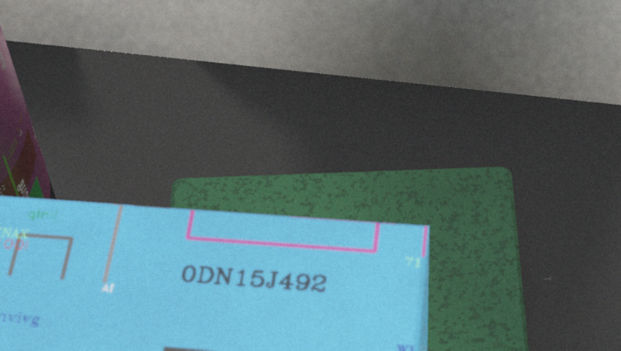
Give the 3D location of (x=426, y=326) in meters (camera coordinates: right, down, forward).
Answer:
(0.022, 0.029, 0.306)

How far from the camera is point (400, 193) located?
43.3 centimetres

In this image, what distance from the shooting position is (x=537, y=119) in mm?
494

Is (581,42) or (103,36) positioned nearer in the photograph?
(581,42)

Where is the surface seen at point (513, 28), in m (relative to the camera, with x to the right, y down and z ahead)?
(0.060, -0.043, 0.475)

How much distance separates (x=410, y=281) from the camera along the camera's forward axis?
0.28 metres

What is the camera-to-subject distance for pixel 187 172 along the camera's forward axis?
489 mm

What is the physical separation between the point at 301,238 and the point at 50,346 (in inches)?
1.85

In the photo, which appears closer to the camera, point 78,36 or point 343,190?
point 343,190

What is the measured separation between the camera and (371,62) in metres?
0.50

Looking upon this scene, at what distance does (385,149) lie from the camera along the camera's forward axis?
490 millimetres

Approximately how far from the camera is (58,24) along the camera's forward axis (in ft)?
1.68

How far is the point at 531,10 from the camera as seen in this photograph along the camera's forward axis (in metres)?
0.47

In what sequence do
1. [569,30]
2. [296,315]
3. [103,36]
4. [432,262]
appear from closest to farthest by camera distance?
[296,315] < [432,262] < [569,30] < [103,36]

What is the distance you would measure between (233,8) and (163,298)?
22.5 cm

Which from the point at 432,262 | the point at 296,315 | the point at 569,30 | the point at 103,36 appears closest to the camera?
the point at 296,315

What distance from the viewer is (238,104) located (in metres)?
0.50

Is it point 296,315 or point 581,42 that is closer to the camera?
point 296,315

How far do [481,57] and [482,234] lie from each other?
3.25 inches

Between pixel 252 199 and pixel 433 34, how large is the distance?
0.286ft

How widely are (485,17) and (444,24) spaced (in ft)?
0.04

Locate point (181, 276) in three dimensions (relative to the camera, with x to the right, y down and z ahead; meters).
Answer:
(-0.022, 0.017, 0.279)

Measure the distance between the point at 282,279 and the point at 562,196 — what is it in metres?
0.21
